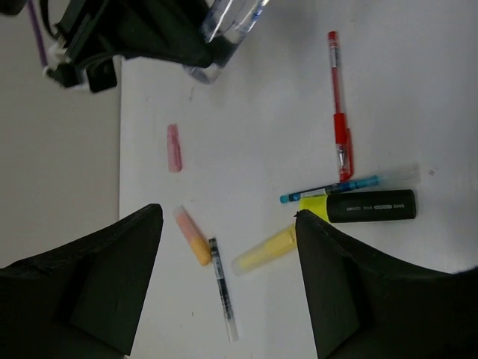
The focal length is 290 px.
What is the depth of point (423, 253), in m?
0.234
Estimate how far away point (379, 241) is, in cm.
25.9
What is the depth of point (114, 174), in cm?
70.2
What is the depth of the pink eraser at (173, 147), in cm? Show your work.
True size ≈ 8.6 cm
Edge pixels: (173, 124), (175, 172)
Size in pixels = √((175 − 173)² + (172 − 124)²) = 48 px
Depth = focal length × true size / size in pixels = 290 × 8.6 / 48 = 52.0 cm
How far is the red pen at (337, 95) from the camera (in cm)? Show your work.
True size ≈ 14.9 cm
Edge pixels: (331, 31), (347, 179)
Size in pixels = √((347 − 331)² + (179 − 31)²) = 149 px
Depth = focal length × true size / size in pixels = 290 × 14.9 / 149 = 29.0 cm
